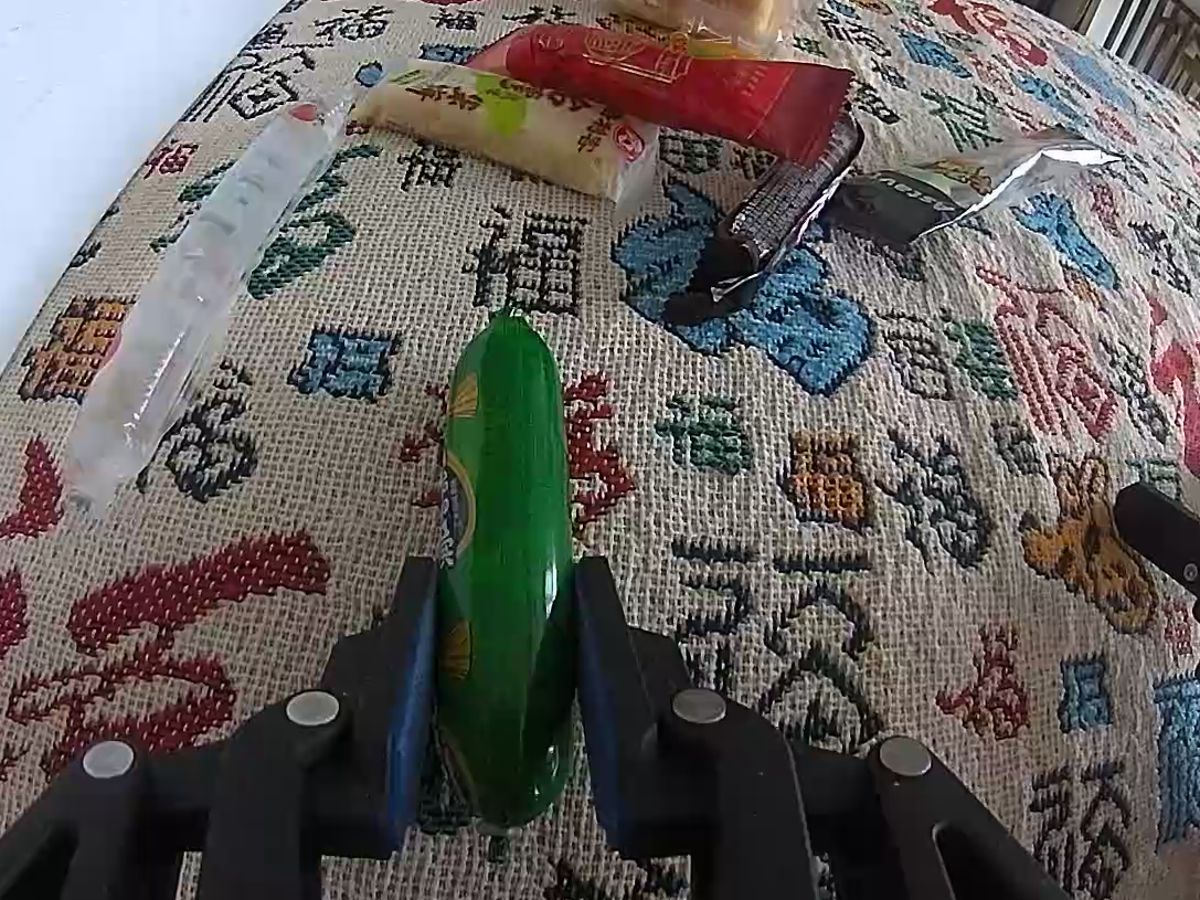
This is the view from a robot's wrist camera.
In reality, the green plastic-wrapped sausage seen at <508, 540> is 0.8 in wide.
In the depth comparison of the green plastic-wrapped sausage seen at <508, 540> and the patterned woven cloth seen at <858, 485>, the closer one is the green plastic-wrapped sausage.
The distance of the green plastic-wrapped sausage seen at <508, 540> from the patterned woven cloth seen at <858, 485> is about 3.5 in.
